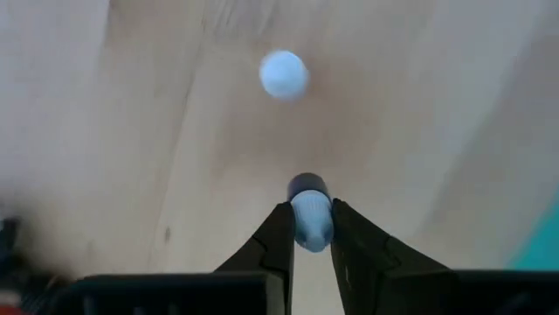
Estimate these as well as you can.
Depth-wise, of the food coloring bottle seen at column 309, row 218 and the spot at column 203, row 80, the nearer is the food coloring bottle seen at column 309, row 218.
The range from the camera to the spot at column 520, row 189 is 15.2 centimetres.
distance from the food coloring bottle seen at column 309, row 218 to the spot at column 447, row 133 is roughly 9.8 centimetres
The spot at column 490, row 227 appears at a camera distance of 16.0 centimetres.
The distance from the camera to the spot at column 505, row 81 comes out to 13.6 centimetres.
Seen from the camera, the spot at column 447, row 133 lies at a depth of 14.5 centimetres.
